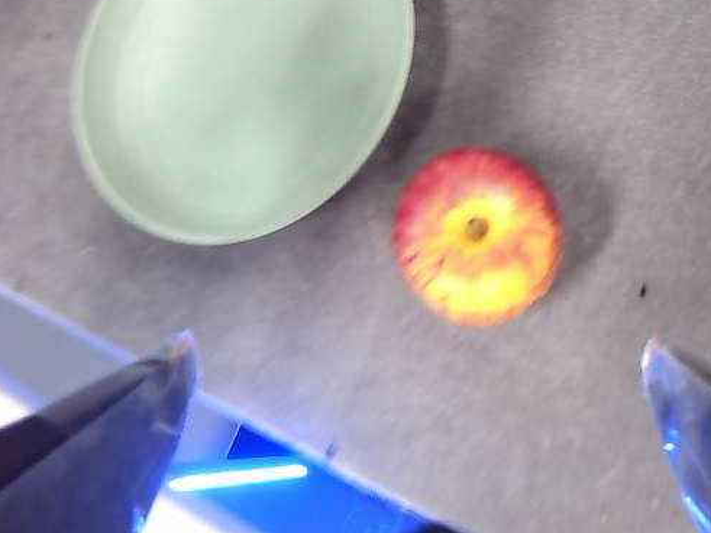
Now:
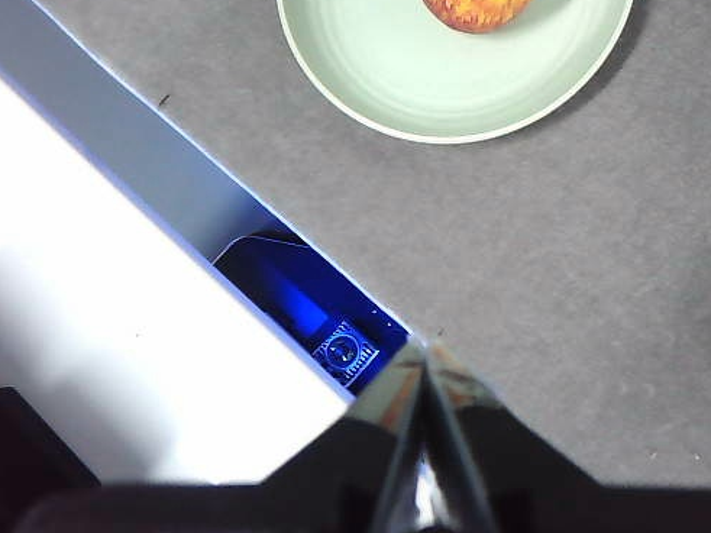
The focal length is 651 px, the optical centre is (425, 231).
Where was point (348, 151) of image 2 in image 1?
[197, 274]
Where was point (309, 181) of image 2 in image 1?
[166, 319]
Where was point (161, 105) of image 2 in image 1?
[17, 290]
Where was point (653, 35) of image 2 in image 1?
[461, 48]
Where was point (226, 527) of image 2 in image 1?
on the gripper
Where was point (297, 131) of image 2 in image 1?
[144, 271]
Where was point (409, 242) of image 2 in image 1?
[279, 350]
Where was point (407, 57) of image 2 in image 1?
[229, 159]
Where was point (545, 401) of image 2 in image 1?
[468, 487]
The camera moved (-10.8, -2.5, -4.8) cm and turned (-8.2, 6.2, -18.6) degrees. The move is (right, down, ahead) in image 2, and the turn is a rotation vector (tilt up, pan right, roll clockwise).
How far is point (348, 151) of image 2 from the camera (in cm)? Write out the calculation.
Match in image 1: (197, 274)
Lens distortion: small
Corrected for the turn = (197, 274) rotated by (8.2, -6.2, 18.6) degrees = (127, 91)
Disparity in x = 127 - 348 = -221 px
Pixels from centre = 127 - 425 = -298 px
Depth = (focal length · move right - pixels from centre · move ahead) / disparity = (651 · (-10.8) - (-298) · (-4.8)) / (-221) = (-7030.8 - 1430.4) / (-221) = -8461.2 / (-221) = 38.3 cm
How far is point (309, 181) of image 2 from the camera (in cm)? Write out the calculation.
Match in image 1: (166, 319)
Lens distortion: small
Corrected for the turn = (166, 319) rotated by (8.2, -6.2, 18.6) degrees = (81, 126)
Disparity in x = 81 - 309 = -228 px
Pixels from centre = 81 - 425 = -344 px
Depth = (focal length · move right - pixels from centre · move ahead) / disparity = (651 · (-10.8) - (-344) · (-4.8)) / (-228) = (-7030.8 - 1651.2) / (-228) = -8682 / (-228) = 38.1 cm
